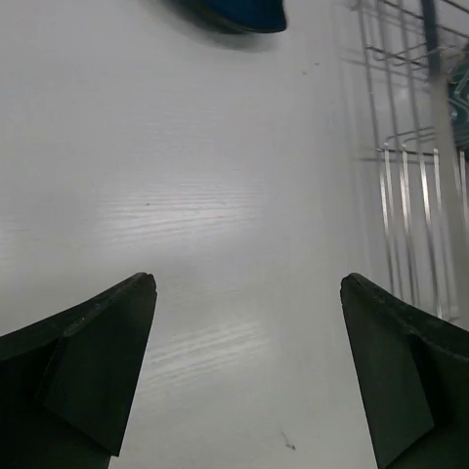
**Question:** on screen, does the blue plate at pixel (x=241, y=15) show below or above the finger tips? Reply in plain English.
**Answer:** In the camera image, the blue plate at pixel (x=241, y=15) is above the finger tips.

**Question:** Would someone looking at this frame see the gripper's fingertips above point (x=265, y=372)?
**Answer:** Yes.

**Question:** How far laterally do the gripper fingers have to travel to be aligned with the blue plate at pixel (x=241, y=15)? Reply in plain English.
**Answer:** Something like 1.0 cm left.

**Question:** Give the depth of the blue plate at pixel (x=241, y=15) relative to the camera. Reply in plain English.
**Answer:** 30.3 cm.

